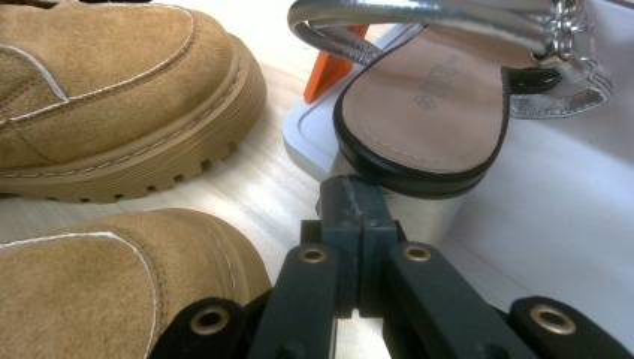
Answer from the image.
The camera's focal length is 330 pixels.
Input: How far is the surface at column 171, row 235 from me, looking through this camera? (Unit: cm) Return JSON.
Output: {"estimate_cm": 10.4}
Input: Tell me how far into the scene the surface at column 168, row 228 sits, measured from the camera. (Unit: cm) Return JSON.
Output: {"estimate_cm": 10.6}
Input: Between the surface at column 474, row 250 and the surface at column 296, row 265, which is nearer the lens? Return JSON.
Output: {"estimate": "surface at column 296, row 265"}
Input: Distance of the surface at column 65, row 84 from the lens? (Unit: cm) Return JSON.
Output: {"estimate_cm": 13.4}
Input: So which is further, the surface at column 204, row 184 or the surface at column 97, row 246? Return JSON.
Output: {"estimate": "surface at column 204, row 184"}
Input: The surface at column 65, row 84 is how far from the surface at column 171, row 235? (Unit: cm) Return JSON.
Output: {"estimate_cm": 8.6}
